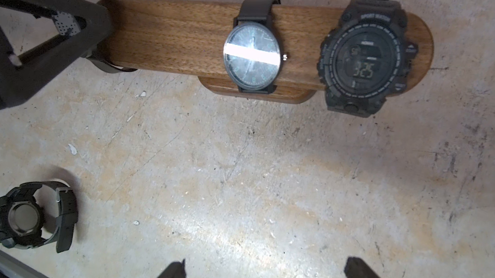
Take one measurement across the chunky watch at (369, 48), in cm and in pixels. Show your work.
Actual size: about 4.9 cm
Endpoints: (327, 35), (410, 61)
Size in the image = sqrt((410 - 327)^2 + (61 - 35)^2) = 87 px
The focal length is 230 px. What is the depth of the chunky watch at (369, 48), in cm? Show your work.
Depth = focal length * actual size / size in the image = 230 * 4.9 / 87 = 13.0 cm
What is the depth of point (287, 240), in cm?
23.2
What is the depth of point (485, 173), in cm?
20.0
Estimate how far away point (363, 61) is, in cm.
13.2
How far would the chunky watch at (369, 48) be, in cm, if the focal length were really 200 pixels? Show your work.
Depth = focal length * actual size / size in the image = 200 * 4.9 / 87 = 11.3 cm
